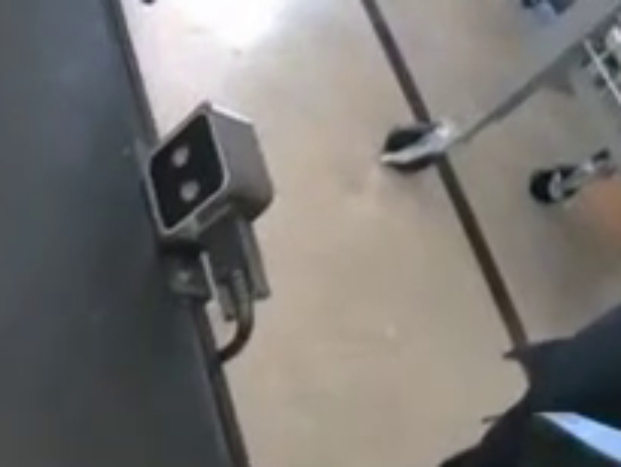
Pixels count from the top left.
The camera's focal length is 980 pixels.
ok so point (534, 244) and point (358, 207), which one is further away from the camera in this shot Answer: point (534, 244)
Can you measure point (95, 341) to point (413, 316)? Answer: 1.64 m
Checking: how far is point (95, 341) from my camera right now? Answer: 0.36 m
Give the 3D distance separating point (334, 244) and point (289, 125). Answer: 0.29 m
